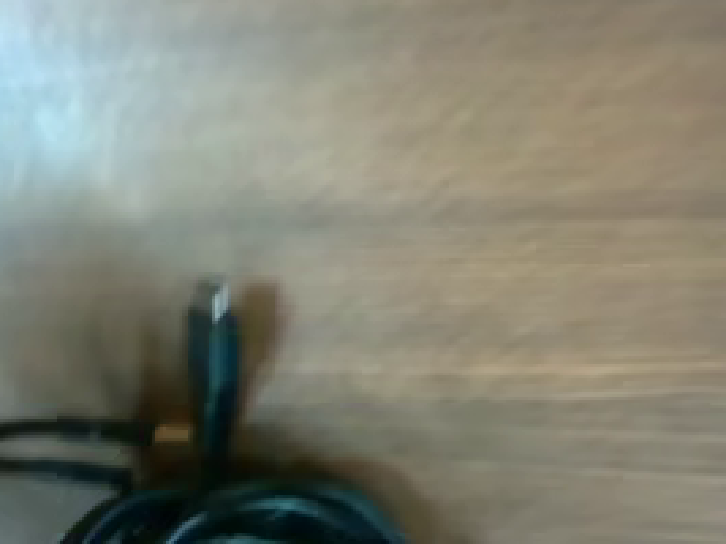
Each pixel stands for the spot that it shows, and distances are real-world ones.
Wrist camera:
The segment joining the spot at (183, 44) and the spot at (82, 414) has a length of 126 millimeters.
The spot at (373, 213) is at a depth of 267 millimeters.
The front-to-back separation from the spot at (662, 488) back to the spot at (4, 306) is 53 millimeters.
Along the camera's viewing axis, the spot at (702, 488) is 245 millimeters out.
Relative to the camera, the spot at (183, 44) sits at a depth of 282 millimeters.
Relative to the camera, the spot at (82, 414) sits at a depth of 294 millimeters.
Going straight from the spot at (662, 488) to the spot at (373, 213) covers 114 millimeters.
